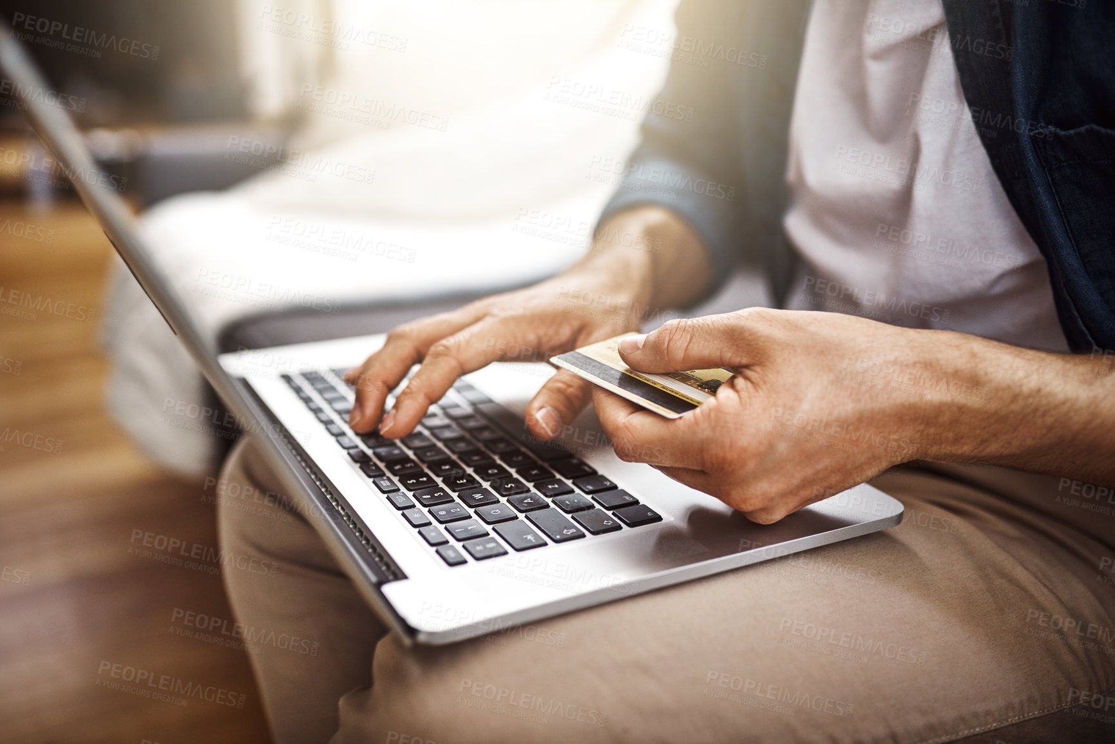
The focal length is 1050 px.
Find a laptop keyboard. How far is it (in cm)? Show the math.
Location: (474, 476)
Edge pixels: (283, 376), (661, 520)
Size in the image = sqrt((661 - 283)**2 + (520 - 376)**2) = 404 px
Real size ~ 18.3 cm
Depth = focal length * real size / size in the image = 1050 * 18.3 / 404 = 47.6 cm
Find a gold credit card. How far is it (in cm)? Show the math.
Location: (639, 382)
Edge pixels: (552, 358), (715, 394)
Size in the image = sqrt((715 - 552)**2 + (394 - 358)**2) = 167 px
Real size ~ 7.5 cm
Depth = focal length * real size / size in the image = 1050 * 7.5 / 167 = 47.2 cm
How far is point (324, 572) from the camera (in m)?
0.58
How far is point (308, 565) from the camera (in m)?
0.59
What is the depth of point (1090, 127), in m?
0.49
